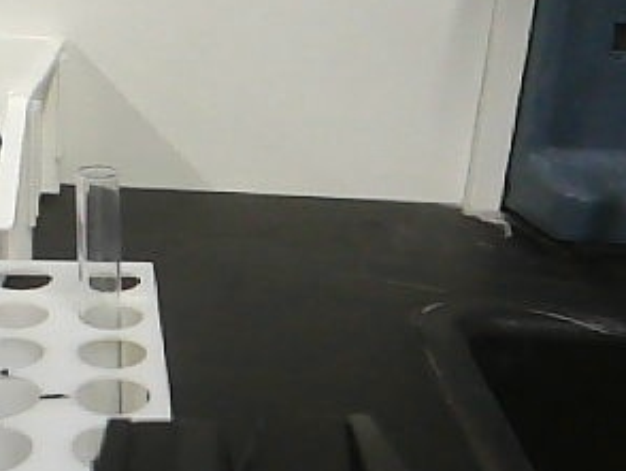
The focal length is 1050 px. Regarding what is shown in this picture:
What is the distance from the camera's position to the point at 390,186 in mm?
820

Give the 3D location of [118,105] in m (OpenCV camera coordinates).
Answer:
(-0.143, -0.097, 0.770)

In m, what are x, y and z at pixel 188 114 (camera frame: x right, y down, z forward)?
(-0.092, -0.091, 0.780)

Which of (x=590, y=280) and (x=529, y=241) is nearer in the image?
(x=590, y=280)

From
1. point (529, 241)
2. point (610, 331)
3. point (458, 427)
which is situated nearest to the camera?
point (458, 427)

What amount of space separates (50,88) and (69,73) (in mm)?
43

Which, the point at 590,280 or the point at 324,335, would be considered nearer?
the point at 324,335

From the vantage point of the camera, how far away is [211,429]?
0.347ft

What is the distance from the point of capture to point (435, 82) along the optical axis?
0.794 meters

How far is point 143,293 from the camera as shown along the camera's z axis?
39.7 cm

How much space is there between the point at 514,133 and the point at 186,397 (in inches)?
15.08

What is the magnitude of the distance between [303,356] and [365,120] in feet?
0.911

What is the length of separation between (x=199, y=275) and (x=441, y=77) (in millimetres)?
260

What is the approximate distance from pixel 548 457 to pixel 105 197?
39.9 cm

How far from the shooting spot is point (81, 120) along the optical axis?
77.1cm

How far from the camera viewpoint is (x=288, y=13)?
76.1 centimetres

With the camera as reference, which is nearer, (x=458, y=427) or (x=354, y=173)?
(x=458, y=427)

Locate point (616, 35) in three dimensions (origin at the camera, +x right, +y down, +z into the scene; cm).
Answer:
(21.6, -14.3, 76.7)

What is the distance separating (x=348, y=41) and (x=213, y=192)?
0.152 m

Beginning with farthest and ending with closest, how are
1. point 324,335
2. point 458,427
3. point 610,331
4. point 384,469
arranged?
point 610,331
point 324,335
point 458,427
point 384,469

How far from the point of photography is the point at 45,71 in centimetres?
64.4

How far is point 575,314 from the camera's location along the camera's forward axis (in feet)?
2.153

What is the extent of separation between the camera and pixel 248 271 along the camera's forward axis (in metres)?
0.669
